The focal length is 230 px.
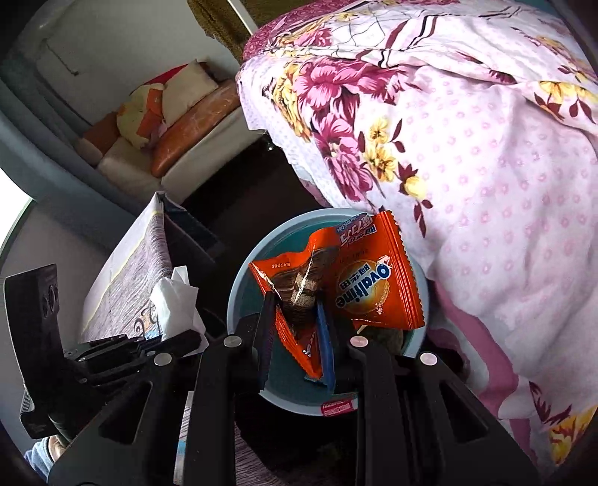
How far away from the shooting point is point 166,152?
993mm

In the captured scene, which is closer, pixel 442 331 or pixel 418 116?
pixel 418 116

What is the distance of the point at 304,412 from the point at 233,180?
1283mm

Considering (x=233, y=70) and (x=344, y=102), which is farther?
(x=233, y=70)

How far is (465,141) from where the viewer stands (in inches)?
3.99

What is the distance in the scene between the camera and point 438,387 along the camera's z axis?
4.9 centimetres

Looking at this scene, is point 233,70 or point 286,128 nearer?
point 286,128

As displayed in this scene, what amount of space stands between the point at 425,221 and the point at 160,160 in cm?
123.8

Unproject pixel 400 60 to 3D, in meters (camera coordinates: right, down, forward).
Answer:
(0.096, -0.166, 0.145)

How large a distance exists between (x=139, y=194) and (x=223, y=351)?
125.1 cm

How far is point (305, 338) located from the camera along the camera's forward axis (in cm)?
10.9

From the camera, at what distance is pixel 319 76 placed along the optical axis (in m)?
0.221

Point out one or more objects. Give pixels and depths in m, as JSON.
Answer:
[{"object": "small red label", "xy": [336, 407], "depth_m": 0.167}, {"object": "orange Ovaltine wrapper", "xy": [374, 284], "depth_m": 0.108}]

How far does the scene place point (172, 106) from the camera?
1.136 metres

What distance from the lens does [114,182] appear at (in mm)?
871

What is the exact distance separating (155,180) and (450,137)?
125.0 centimetres

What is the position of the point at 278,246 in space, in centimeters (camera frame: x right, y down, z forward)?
(-2.3, 0.7, 31.0)

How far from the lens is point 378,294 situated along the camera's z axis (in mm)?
107
